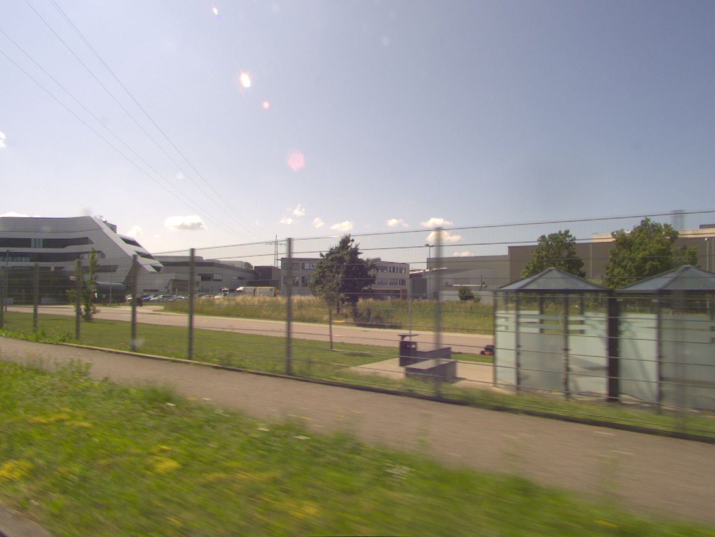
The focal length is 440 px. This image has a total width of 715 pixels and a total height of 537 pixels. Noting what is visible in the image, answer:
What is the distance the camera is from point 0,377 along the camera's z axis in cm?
620

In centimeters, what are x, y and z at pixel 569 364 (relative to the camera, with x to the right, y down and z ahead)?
(461, 200, 950)

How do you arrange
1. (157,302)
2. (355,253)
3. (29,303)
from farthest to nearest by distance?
(355,253) → (29,303) → (157,302)

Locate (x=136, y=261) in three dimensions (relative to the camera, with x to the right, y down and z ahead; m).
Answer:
(-4.78, -0.15, 9.48)

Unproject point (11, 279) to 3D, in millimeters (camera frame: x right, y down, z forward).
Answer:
(-10566, 310, 13382)

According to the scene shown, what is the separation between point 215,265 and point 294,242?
1841 mm

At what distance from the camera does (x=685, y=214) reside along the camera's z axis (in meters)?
4.27

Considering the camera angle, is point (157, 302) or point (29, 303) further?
point (29, 303)

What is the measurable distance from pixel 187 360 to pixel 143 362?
0.84m

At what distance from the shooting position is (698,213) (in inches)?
164

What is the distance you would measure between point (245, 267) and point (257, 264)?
1.04 feet

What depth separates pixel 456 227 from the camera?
17.3ft

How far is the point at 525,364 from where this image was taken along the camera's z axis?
395 inches

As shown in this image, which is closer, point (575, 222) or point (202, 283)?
point (575, 222)

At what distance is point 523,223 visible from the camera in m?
5.11

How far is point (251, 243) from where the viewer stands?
7.38 m

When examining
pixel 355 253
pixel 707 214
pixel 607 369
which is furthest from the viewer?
pixel 355 253

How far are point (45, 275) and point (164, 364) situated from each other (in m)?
6.57

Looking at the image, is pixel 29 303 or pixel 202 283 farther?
pixel 29 303

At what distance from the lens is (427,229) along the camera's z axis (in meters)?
5.63

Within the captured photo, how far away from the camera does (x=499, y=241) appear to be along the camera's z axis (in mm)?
5231

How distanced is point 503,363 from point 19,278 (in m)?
13.9

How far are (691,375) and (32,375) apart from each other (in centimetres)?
1130
